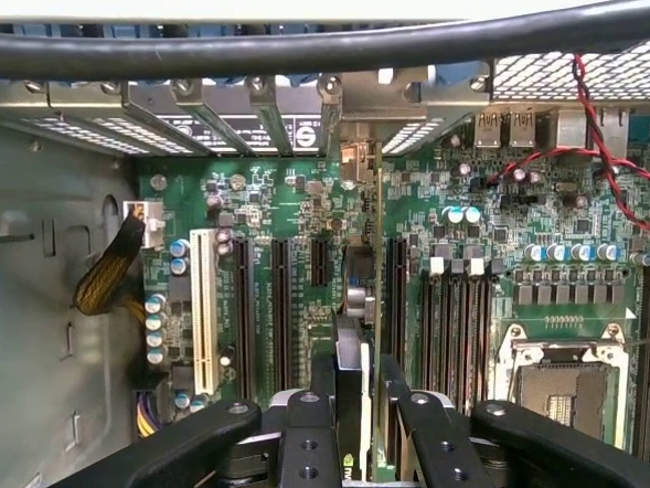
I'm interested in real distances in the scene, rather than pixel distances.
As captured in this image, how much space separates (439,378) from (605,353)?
9.1cm

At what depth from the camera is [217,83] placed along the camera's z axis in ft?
0.39

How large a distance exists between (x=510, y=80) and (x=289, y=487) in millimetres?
153

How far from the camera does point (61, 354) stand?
172 mm

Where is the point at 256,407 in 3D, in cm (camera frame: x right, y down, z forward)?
(-1.7, 4.0, 10.4)

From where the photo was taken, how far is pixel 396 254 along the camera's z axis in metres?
0.23

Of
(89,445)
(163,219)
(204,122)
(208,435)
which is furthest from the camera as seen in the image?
(163,219)

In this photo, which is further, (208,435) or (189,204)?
(189,204)

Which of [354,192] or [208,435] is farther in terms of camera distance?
[354,192]

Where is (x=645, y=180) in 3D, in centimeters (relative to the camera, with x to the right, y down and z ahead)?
(17.5, -3.5, 23.7)

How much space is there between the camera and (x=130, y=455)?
0.08m

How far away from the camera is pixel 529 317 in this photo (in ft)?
0.79

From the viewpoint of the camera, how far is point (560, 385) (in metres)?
0.24

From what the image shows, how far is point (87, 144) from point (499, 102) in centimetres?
17.5

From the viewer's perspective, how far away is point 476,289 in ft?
0.77

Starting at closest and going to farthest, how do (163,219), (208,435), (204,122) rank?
(208,435) → (204,122) → (163,219)

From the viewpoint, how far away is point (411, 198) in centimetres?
23.4

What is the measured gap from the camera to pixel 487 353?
235 mm

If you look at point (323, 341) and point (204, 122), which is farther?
point (323, 341)

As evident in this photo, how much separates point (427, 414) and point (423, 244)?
0.468ft

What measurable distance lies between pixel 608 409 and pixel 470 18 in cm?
25.3

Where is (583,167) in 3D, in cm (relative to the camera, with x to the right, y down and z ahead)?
(14.0, -4.2, 23.5)
